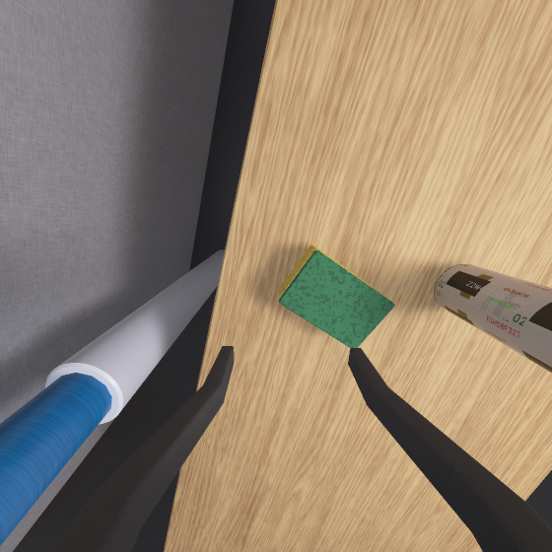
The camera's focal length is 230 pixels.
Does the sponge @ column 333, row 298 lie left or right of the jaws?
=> Right.
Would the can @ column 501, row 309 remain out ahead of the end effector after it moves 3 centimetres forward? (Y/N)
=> Y.
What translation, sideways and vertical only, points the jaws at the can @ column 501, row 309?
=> Right by 16.3 centimetres, then up by 0.0 centimetres.
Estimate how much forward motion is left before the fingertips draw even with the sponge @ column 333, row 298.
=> About 9.3 centimetres.
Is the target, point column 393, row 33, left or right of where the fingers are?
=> Right.
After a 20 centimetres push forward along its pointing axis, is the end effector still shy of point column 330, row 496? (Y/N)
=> N.
